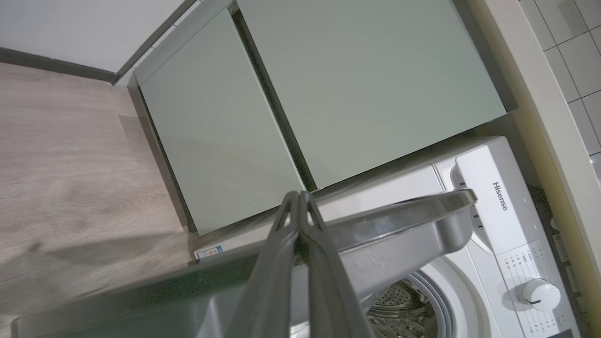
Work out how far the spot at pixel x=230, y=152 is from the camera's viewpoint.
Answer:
55.3 cm
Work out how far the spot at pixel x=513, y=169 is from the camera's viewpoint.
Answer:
36.6 cm
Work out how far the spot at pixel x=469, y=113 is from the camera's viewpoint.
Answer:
38.0 cm
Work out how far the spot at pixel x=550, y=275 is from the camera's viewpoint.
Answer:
36.9 cm
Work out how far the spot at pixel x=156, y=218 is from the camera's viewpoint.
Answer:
69.0 cm
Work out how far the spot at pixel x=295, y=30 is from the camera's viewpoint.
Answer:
47.3 cm
